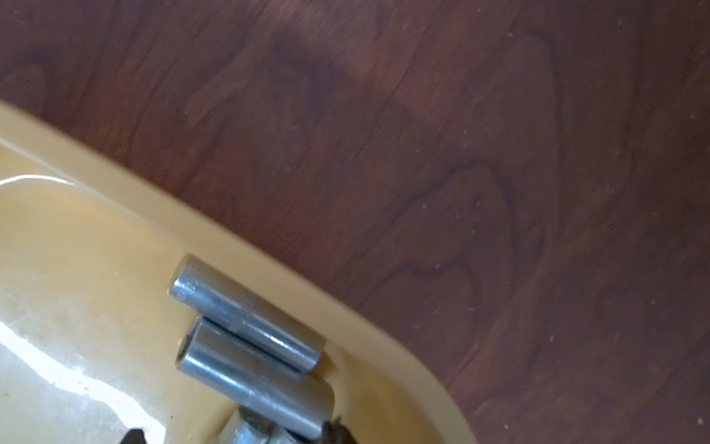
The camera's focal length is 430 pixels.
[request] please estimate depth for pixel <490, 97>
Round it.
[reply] 15 cm
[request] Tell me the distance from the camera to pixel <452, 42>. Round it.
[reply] 14 cm
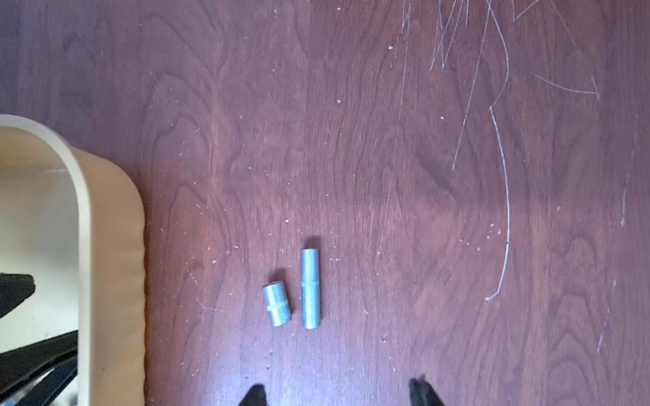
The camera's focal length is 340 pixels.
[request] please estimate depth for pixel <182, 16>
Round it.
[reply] 24 cm
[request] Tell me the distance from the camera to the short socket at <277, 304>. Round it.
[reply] 21 cm
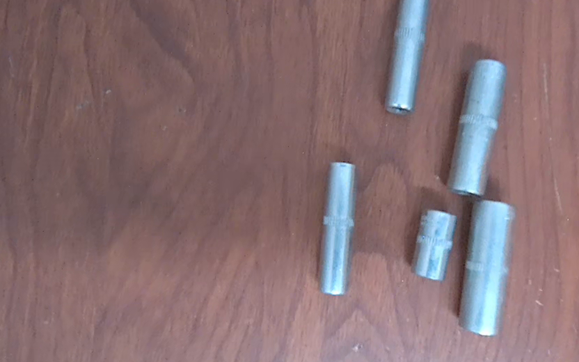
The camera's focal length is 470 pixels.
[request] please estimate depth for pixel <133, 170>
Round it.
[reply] 19 cm
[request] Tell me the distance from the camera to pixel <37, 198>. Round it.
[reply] 19 cm
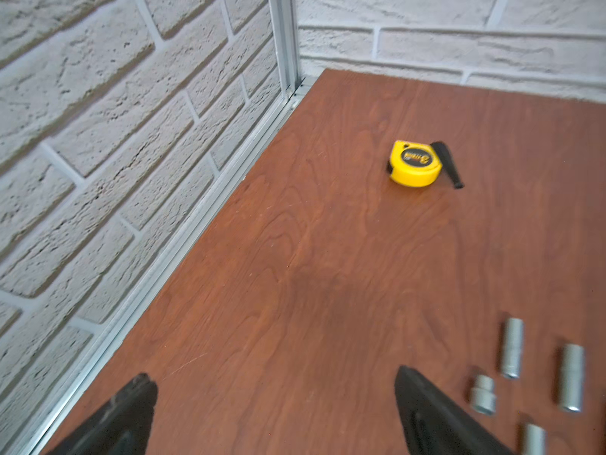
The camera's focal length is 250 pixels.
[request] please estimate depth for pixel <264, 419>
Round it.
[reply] 22 cm
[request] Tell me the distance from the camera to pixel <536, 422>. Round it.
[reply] 21 cm
